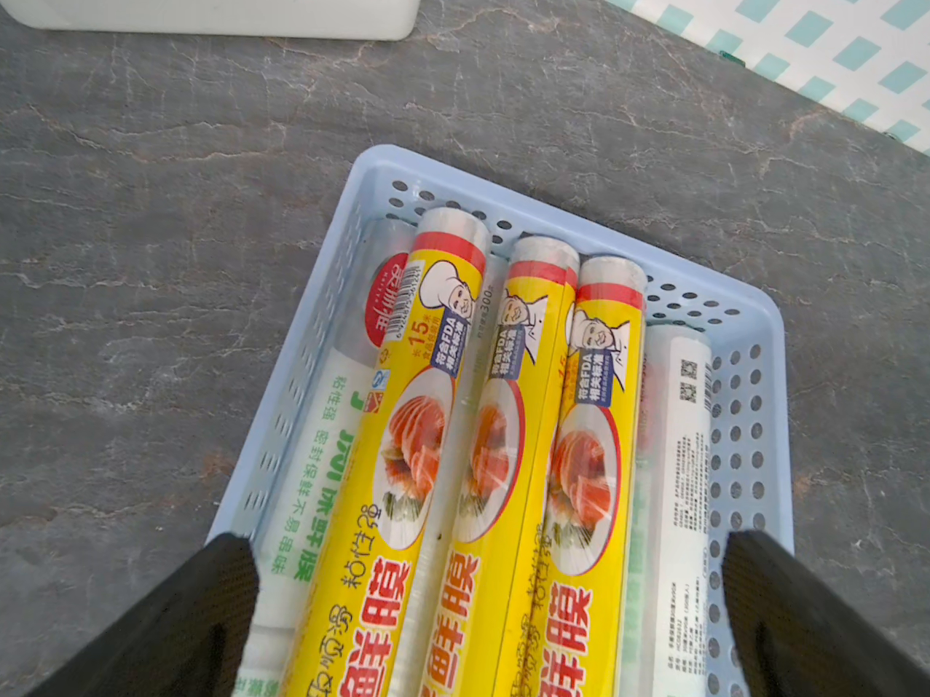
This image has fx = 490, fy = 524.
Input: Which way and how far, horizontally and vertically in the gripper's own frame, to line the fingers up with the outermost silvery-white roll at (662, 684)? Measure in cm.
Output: right: 8.6 and down: 17.6
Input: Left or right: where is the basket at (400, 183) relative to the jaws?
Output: left
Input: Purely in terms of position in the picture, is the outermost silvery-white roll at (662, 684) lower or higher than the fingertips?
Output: lower
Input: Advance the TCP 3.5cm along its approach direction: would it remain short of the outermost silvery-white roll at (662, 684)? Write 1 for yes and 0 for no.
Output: 1
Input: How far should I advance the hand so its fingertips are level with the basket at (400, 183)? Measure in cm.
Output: 19.0
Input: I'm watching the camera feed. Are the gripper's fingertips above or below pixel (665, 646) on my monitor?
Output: above
